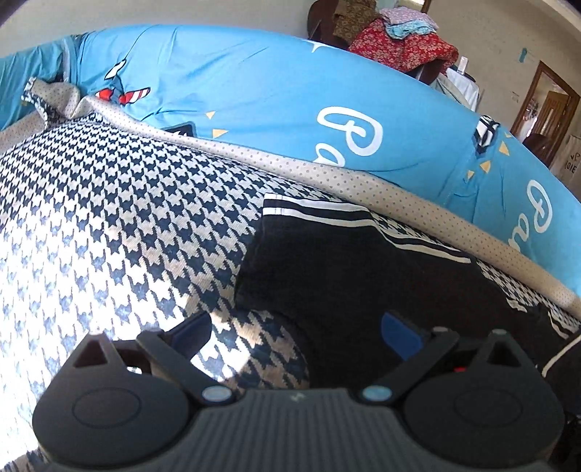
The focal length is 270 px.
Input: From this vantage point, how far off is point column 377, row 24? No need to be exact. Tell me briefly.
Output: The estimated depth of point column 377, row 24 from the camera is 84cm.
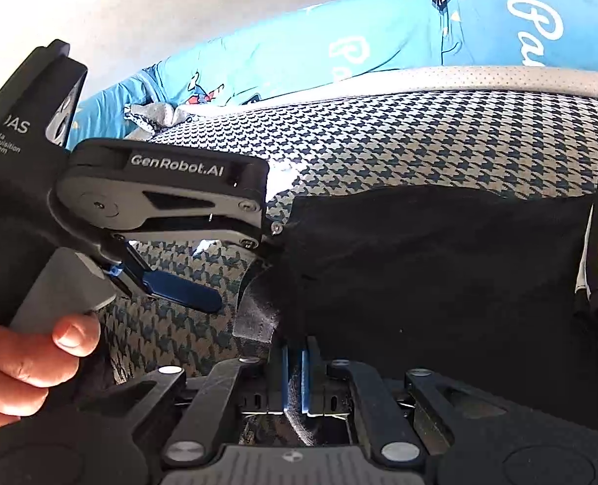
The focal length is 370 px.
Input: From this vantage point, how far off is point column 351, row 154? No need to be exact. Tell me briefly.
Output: The estimated depth of point column 351, row 154 from the camera is 40cm.
